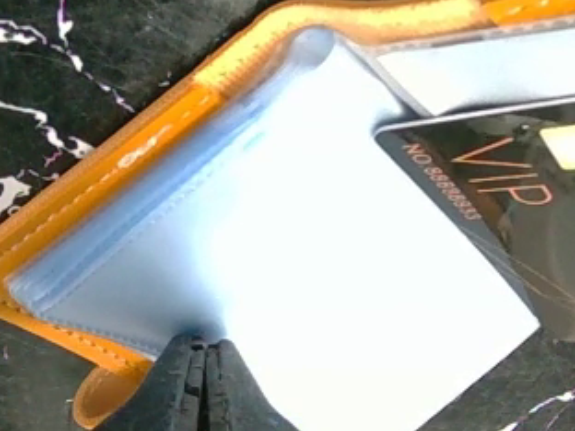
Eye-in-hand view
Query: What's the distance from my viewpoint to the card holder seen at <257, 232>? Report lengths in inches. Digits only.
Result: 4.9
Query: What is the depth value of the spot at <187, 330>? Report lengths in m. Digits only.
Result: 0.140
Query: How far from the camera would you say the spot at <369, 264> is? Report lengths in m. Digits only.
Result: 0.137
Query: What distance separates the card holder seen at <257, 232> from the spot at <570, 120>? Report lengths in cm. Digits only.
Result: 4.8
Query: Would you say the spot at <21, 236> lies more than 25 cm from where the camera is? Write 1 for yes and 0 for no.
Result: 0
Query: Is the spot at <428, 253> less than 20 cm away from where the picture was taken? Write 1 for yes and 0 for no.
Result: 1
